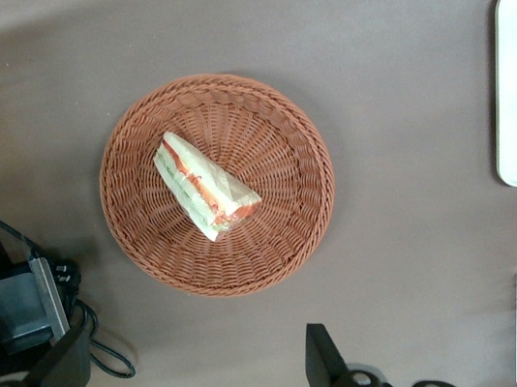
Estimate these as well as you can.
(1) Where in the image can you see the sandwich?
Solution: (206, 186)
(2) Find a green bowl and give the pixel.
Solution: I don't see the green bowl anywhere in the frame.
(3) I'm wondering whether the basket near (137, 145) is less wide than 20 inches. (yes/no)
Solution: yes
